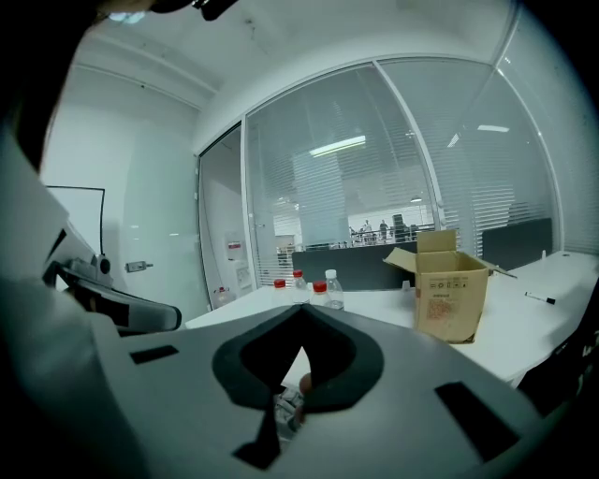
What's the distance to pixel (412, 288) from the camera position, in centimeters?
60 cm
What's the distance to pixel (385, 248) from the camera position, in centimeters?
66 cm
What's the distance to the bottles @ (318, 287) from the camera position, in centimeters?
32 cm
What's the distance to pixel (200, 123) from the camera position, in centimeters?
144 cm
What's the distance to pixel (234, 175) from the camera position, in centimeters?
239 cm
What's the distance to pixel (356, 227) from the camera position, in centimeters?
79 cm
